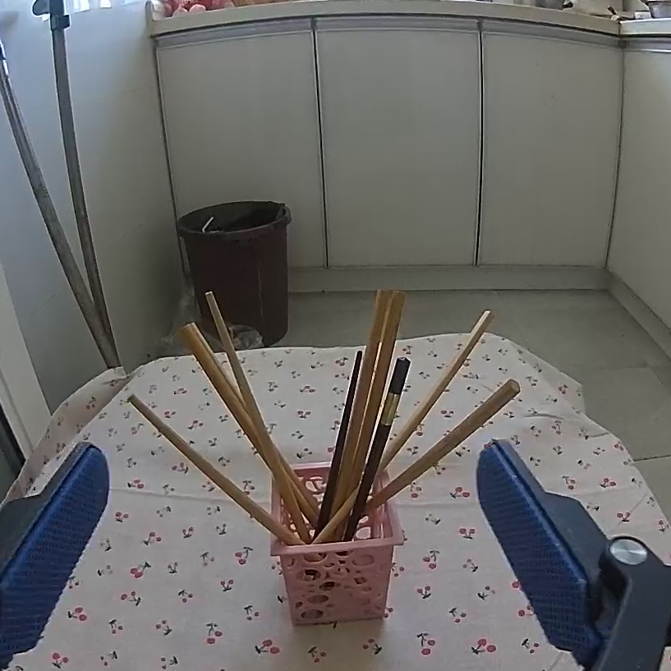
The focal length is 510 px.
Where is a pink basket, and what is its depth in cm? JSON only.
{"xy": [338, 580], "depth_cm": 28.8}
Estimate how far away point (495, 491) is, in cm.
9.9
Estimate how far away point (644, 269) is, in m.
1.04
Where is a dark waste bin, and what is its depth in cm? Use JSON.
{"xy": [234, 242], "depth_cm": 103.7}
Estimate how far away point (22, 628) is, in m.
0.06
